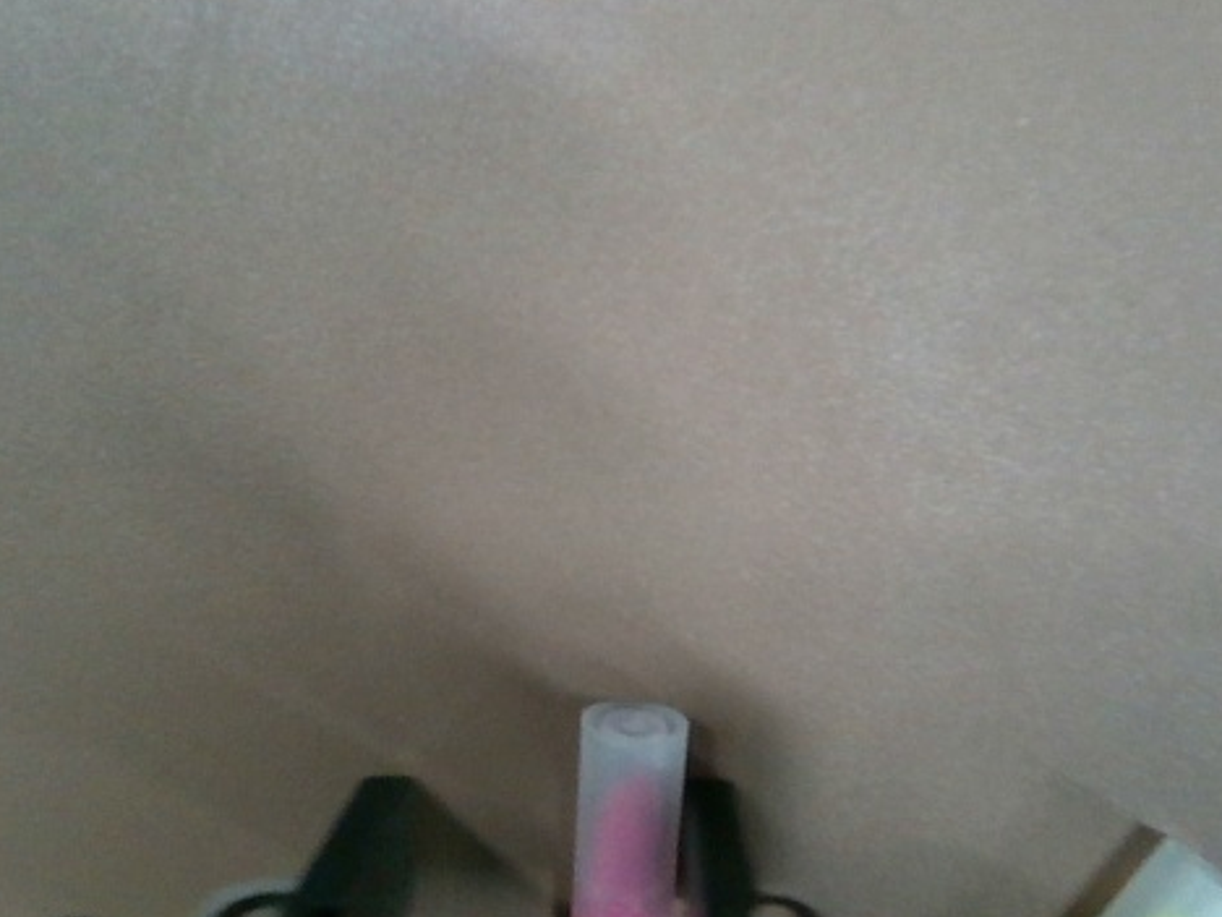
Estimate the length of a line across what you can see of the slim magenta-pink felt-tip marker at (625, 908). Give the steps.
Real span ≈ 1.5 cm
Opposite edges: (571, 905), (675, 912)
Span in the image = √((675 - 571)² + (912 - 905)²) = 104 px
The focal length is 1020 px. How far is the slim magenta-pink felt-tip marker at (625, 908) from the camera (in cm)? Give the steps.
Distance from the camera = focal length × real span / span in the image = 1020 × 1.5 / 104 = 14.7 cm
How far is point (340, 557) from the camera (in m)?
0.142
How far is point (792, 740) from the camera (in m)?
0.147
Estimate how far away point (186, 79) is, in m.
0.130
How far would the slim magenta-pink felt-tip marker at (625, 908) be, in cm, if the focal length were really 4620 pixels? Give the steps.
Distance from the camera = focal length × real span / span in the image = 4620 × 1.5 / 104 = 66.6 cm
